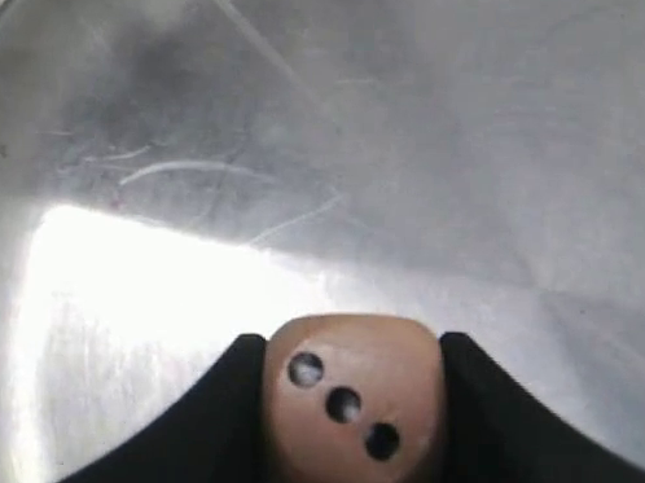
At which pixel can you see the die, and how far away, in inches? If something is missing from the image, reply 'NOT_FOUND'.
(352, 400), 3.9 in
